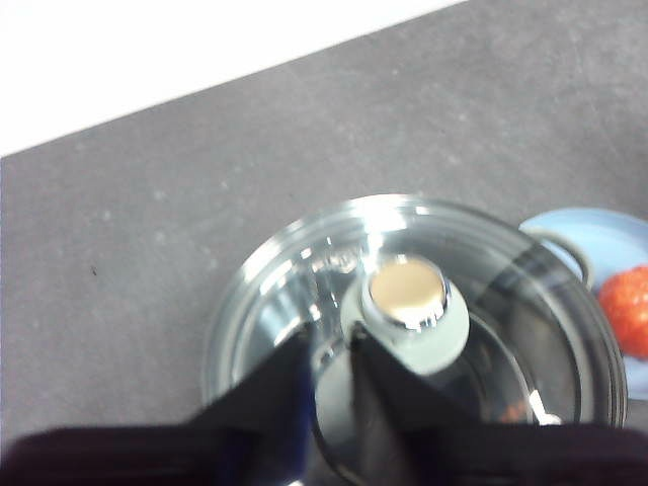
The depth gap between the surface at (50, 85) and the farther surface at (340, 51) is 5.8 inches.
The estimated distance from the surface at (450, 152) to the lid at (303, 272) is 13.0 inches.
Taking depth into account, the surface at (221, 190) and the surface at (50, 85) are 10.9 inches apart.
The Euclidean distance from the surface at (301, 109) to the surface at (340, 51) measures 6.5 inches.
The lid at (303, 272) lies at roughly 13.4 inches from the camera.
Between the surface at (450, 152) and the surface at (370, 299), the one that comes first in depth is the surface at (370, 299).
